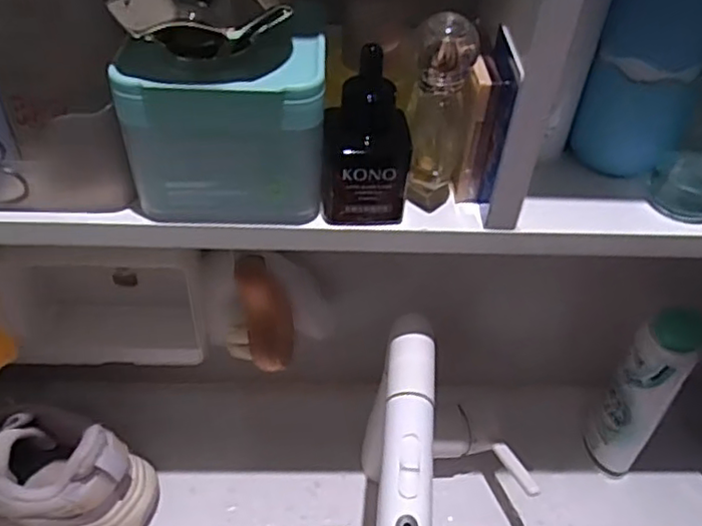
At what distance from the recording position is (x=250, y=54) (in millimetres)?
296

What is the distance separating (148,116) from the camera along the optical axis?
28.1 cm

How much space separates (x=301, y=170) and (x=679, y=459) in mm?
470

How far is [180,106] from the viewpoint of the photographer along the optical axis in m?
0.277

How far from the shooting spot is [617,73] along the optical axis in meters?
0.339

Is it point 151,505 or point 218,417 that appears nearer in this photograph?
point 151,505

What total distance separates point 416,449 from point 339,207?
13.4 centimetres

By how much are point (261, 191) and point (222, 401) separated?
0.338 metres

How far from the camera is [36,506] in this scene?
44.8 centimetres

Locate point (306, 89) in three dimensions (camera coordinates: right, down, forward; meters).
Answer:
(-0.019, -0.074, 0.280)

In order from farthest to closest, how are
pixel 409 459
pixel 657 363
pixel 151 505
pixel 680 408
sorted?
pixel 680 408, pixel 151 505, pixel 657 363, pixel 409 459

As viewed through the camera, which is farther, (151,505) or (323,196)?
(151,505)

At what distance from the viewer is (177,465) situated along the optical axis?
58.3 centimetres

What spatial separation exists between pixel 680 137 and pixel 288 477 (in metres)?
0.399

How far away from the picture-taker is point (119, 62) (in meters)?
0.280

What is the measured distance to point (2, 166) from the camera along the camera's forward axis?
310 millimetres

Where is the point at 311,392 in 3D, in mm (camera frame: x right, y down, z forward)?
(-36, 118, 595)

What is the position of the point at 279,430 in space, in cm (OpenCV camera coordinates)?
(-6.6, 15.4, 59.8)

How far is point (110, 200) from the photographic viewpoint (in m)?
0.329

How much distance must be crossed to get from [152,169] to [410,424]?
188mm

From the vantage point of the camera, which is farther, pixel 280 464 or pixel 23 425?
pixel 280 464

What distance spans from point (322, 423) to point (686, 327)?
0.312m

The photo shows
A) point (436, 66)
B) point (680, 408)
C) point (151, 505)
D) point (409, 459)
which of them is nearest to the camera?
point (436, 66)
